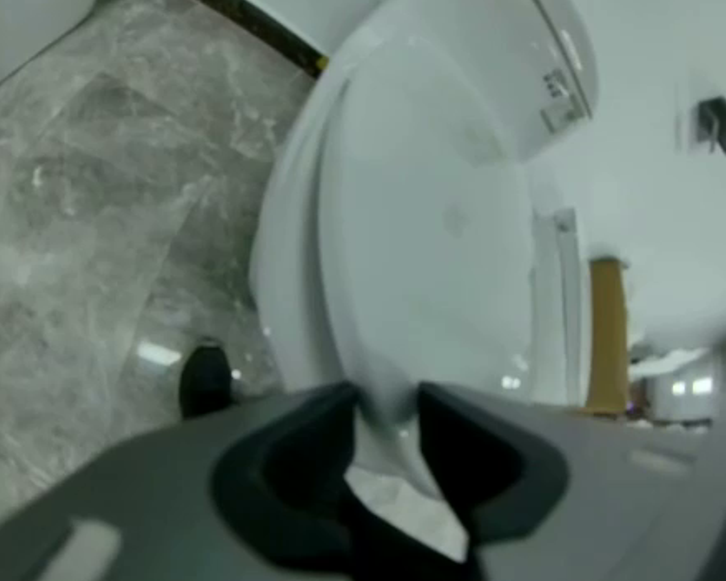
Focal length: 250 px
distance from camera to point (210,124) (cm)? 46.6 centimeters
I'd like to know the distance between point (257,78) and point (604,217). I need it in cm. 140.3 centimeters
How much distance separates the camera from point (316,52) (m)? 0.540 meters
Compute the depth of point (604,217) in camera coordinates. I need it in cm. 77.3 centimeters
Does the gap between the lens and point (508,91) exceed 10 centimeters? yep
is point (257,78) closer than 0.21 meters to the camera nope
